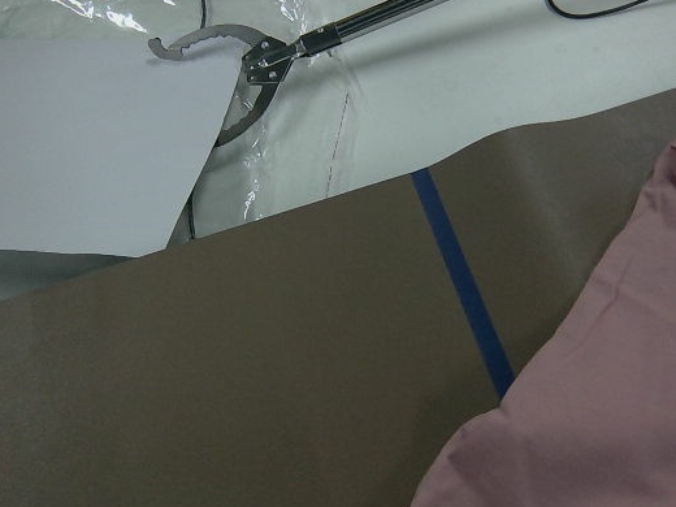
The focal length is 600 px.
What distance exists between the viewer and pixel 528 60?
19.51 inches

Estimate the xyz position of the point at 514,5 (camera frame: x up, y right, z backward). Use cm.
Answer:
(21.5, 15.3, -52.5)

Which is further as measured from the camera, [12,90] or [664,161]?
[12,90]

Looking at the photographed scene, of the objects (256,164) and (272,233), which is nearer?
(272,233)

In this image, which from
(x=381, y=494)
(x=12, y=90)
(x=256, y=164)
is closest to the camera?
(x=381, y=494)

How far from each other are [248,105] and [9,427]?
11.97 inches

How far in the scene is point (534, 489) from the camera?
255 mm

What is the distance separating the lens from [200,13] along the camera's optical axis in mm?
581

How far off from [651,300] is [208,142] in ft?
1.091

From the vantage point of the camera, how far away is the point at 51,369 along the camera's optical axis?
321mm

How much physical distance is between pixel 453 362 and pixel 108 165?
0.317 meters

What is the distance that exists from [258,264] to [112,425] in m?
0.109

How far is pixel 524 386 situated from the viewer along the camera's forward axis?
0.899 feet

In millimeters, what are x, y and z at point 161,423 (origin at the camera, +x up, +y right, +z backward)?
(-84, -87, -297)

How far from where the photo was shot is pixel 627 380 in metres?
0.268

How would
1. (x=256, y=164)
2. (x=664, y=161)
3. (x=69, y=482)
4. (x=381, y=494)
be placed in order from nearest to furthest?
(x=381, y=494) < (x=69, y=482) < (x=664, y=161) < (x=256, y=164)

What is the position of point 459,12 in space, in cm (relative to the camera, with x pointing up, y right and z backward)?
(21.3, 10.7, -53.2)

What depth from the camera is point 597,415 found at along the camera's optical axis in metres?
0.264

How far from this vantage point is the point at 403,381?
11.24 inches

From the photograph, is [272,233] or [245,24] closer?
[272,233]

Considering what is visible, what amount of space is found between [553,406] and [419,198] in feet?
0.409

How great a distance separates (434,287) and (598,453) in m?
0.102

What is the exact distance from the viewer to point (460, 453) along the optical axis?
0.267 metres
